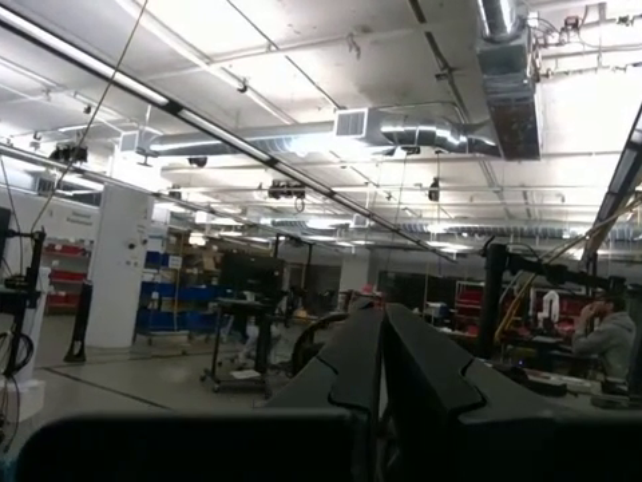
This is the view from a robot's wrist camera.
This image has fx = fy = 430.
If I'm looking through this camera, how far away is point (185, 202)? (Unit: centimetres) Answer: approx. 584.4 cm
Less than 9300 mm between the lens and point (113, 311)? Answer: yes
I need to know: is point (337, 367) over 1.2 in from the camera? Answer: yes
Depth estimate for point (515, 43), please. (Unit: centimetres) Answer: approx. 221.0 cm
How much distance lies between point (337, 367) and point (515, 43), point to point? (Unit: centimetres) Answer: approx. 259.4 cm
